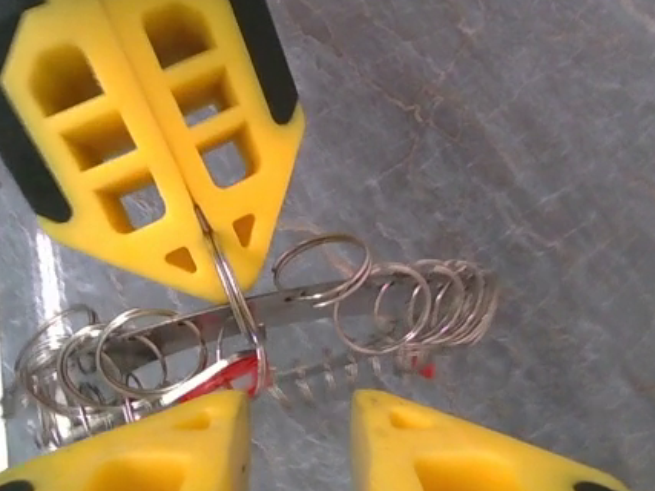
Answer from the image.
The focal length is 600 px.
Prompt: From where this photo was taken, how far away is the point at (325, 42)?
Response: 35.5 centimeters.

Prompt: Which of these two is further from the camera: the point at (496, 290), the point at (577, 51)?
Response: The point at (577, 51).

Prompt: Which is farther from the spot the photo was taken from, the point at (57, 312) or the point at (444, 13)?
Response: The point at (444, 13).

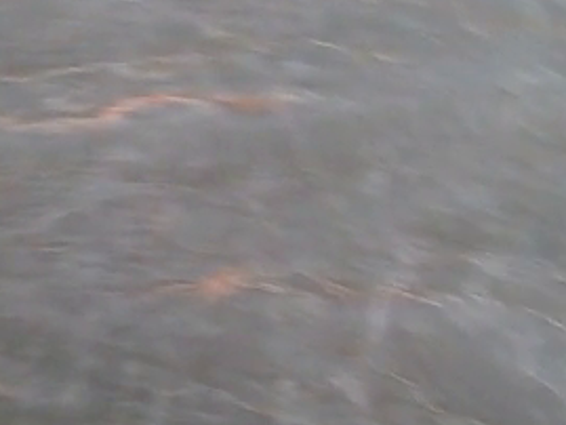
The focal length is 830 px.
Prompt: From where this photo was taken, how far away is the point at (169, 163)?
Response: 36.5 centimeters.

Prompt: Which of these two is further from the camera: the point at (529, 386), the point at (17, 163)?
Response: The point at (17, 163).

Prompt: Which is farther from the spot the photo was taken from, the point at (543, 5) or the point at (169, 268)?
Response: The point at (543, 5).

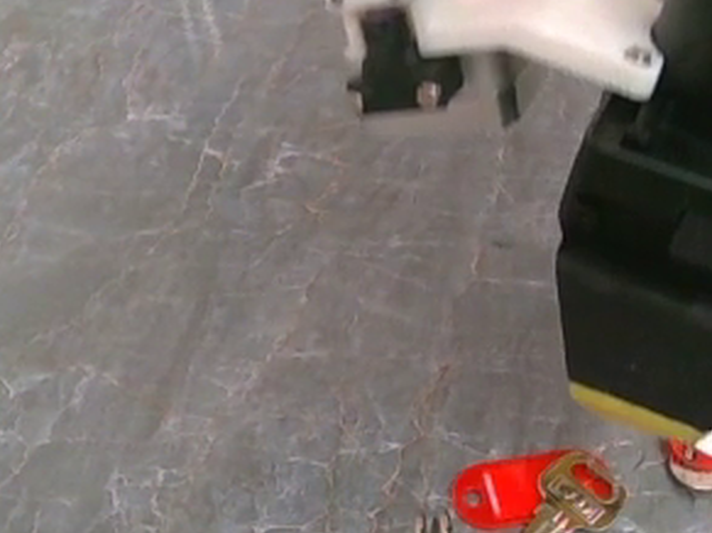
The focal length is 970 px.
Prompt: From where this photo was taken, how far away is the point at (170, 448)?
Response: 30.0 centimeters.

Prompt: Which of these two is further from the camera: the point at (199, 103), the point at (1, 279)?
Response: The point at (199, 103).

Prompt: Which is farther from the spot the photo was taken from, the point at (326, 509) or the point at (265, 277)?
Response: The point at (265, 277).

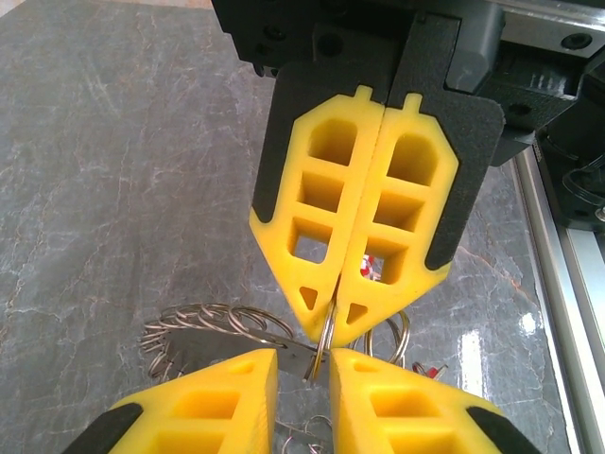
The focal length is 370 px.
Prompt: From where this photo was taken, how far away is the point at (194, 184)?
Response: 34.3 centimeters.

Prompt: Which of these two is further from the camera: the point at (21, 282), the point at (50, 374)?
Response: The point at (21, 282).

Prompt: Which is farther from the spot the photo was taken from, the point at (421, 346) or the point at (419, 173)?
Response: The point at (421, 346).

